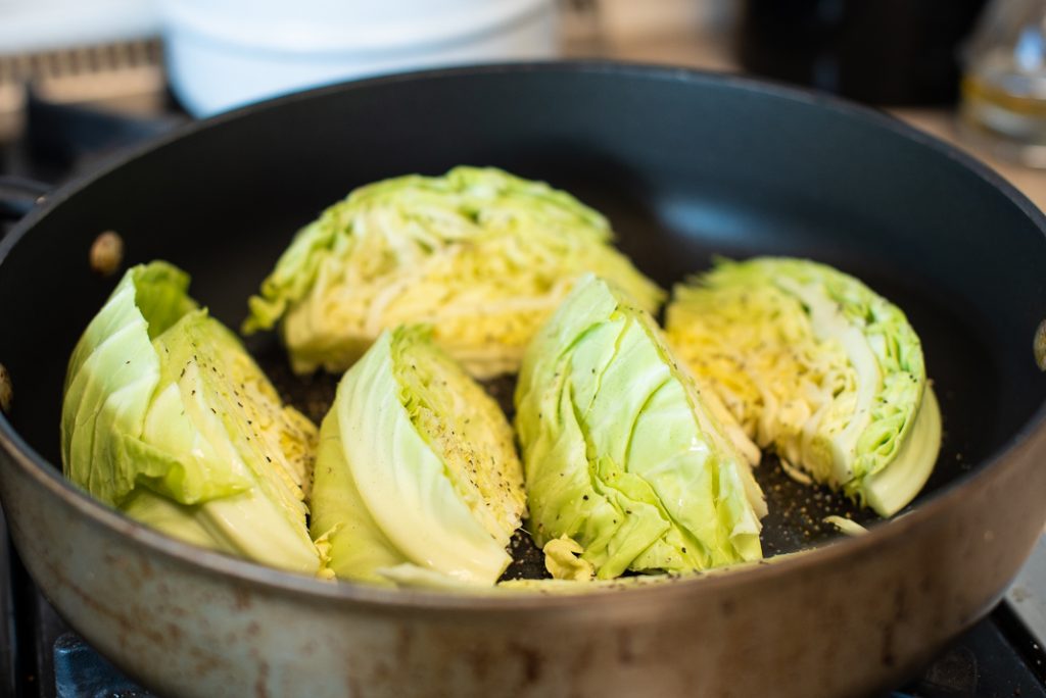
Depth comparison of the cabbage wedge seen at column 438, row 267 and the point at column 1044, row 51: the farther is the point at column 1044, row 51.
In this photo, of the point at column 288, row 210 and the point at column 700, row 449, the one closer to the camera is the point at column 700, row 449.
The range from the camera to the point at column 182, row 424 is four hundred eleven millimetres.
